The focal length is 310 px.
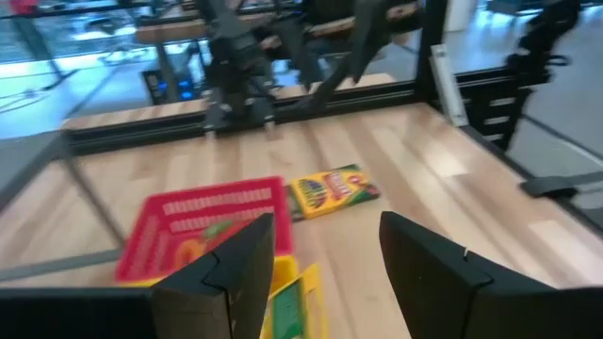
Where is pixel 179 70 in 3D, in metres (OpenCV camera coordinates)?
(-0.844, -0.696, 2.065)

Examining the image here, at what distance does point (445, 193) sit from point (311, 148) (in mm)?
213

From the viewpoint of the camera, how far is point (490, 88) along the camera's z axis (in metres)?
0.610

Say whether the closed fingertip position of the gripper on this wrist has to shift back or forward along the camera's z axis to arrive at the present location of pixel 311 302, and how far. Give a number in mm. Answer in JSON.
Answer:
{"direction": "forward", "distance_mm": 84}

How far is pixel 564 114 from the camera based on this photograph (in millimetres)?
2183

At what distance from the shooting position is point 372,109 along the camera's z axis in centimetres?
60.1

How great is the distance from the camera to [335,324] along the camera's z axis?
262 mm

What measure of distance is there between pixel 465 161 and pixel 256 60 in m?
0.358

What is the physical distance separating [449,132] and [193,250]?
431 millimetres

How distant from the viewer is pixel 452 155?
0.451 m

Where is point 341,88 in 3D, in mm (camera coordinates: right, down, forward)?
(83, -183, 668)

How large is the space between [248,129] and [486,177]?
39.7 cm

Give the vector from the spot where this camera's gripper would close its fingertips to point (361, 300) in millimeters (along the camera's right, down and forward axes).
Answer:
(43, 98, 168)

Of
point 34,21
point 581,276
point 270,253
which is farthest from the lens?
point 34,21

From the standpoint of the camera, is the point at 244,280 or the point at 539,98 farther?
the point at 539,98

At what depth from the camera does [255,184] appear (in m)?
0.346

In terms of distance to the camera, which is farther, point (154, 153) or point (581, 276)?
point (154, 153)

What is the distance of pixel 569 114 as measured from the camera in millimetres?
2178

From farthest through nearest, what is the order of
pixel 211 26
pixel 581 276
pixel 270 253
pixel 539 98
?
pixel 539 98
pixel 211 26
pixel 581 276
pixel 270 253

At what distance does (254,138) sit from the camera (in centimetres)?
54.5

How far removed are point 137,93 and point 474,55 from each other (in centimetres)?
342.9

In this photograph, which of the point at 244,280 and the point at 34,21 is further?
the point at 34,21

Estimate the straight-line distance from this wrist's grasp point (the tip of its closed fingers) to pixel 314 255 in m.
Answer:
0.225

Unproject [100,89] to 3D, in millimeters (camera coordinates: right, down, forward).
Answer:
(-2227, -905, 3310)

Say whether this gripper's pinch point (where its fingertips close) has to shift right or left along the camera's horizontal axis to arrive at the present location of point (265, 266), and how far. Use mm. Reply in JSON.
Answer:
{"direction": "left", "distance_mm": 21}

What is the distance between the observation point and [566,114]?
85.84 inches

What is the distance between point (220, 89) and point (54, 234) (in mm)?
315
